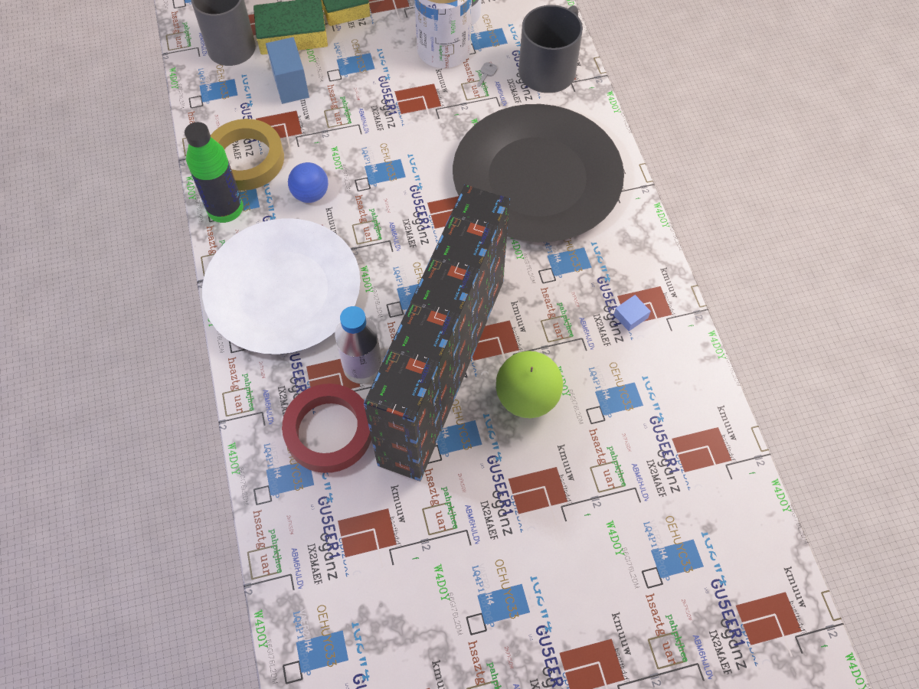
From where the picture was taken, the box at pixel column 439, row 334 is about forty-one inches away.
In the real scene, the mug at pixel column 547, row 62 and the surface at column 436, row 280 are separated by nineteen inches, point to point.
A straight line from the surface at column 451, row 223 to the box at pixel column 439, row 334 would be six inches long.
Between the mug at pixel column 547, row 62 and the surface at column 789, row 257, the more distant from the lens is the surface at column 789, row 257.
